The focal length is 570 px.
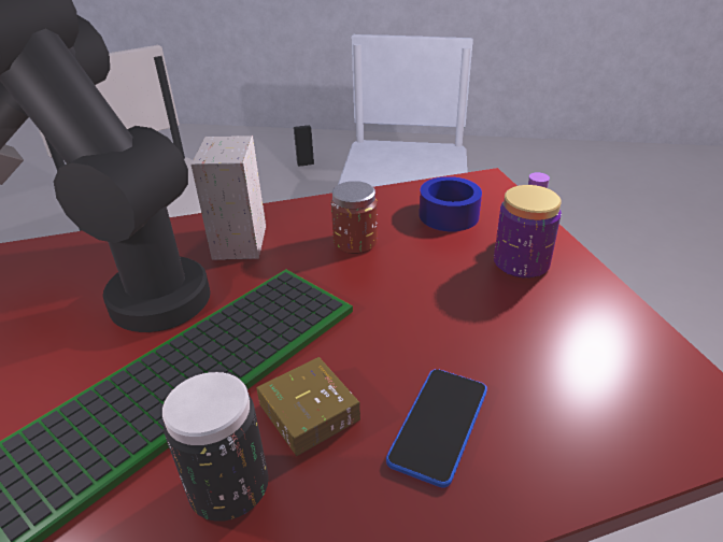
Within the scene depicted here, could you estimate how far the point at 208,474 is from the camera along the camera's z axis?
0.480 metres

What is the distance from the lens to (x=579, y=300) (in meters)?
0.768

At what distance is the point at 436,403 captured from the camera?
619 mm

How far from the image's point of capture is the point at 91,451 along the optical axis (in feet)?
1.891

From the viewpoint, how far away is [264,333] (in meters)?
0.707

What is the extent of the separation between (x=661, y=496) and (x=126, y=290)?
65.8cm

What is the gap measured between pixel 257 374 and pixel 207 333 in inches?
3.85

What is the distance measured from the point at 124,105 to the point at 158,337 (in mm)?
1410

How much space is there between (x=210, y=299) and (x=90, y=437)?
0.249 metres

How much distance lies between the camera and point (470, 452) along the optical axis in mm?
577

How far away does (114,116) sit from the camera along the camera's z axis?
2.141ft

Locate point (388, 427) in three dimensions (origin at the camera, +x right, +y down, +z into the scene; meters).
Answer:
(0.030, 0.168, 0.606)

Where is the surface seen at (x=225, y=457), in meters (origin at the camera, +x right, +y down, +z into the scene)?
(-0.112, 0.154, 0.474)

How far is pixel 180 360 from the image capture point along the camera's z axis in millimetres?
677

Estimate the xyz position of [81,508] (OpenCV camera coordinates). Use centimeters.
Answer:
(-25.7, 21.9, 53.8)

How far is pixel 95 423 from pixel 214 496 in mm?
186

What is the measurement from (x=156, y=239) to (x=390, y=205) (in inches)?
16.66

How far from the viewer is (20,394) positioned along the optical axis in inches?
26.12
